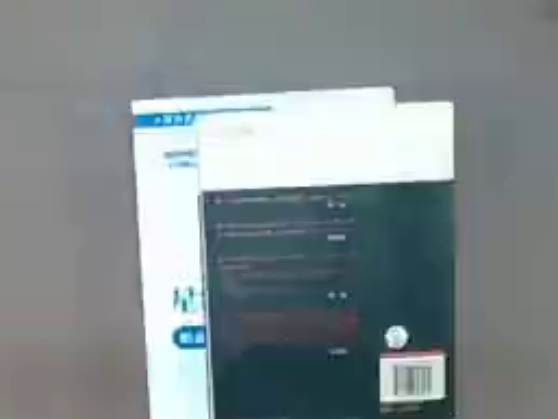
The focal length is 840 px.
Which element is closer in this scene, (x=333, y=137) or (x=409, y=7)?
(x=333, y=137)

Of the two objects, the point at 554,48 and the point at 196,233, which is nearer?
the point at 196,233

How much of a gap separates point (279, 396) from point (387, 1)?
0.918ft

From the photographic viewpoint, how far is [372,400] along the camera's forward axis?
0.557m

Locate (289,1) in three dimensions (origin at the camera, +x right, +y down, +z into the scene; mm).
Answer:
(5, -141, 602)

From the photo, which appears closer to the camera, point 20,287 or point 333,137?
point 333,137

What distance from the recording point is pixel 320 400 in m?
0.552

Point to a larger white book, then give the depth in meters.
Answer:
[181,268], 0.553 meters

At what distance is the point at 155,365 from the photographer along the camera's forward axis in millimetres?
556

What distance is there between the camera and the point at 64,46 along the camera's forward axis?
1.930ft

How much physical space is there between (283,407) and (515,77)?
0.916 ft

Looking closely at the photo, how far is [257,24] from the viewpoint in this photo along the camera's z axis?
60.0cm

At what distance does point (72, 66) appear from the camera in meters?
0.589

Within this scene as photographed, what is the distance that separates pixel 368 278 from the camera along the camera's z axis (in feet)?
1.812

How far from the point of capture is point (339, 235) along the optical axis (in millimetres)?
550

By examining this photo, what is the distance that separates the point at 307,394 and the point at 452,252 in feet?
0.431

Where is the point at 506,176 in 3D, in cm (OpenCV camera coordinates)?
(15.8, -2.1, 61.8)

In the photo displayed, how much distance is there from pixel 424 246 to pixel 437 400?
0.341 feet
